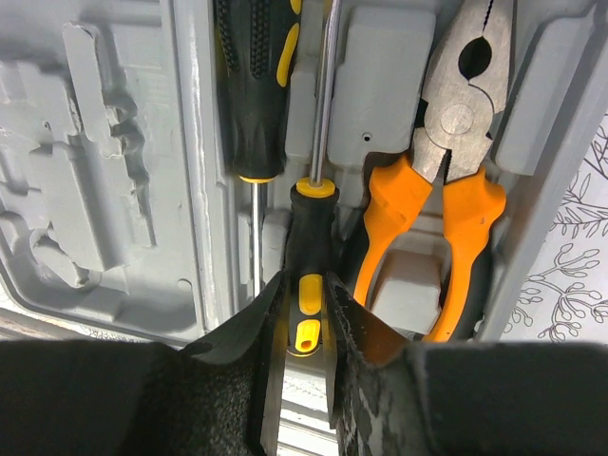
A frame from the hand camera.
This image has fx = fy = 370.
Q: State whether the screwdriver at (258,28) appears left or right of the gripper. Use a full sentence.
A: In this image, the screwdriver at (258,28) sits on the gripper's left.
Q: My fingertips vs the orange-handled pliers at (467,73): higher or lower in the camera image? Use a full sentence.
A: In the camera image, the fingertips appear lower than the orange-handled pliers at (467,73).
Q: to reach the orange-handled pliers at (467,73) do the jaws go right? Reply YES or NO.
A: YES
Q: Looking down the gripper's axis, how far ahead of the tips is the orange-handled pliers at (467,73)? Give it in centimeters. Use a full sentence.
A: Along the tool axis, the orange-handled pliers at (467,73) sits beyond the tool tip by 2.4 centimetres.
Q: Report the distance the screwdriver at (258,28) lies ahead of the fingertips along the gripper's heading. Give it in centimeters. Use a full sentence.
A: The gripper's remaining advance to be level with the screwdriver at (258,28) is 3.2 centimetres.
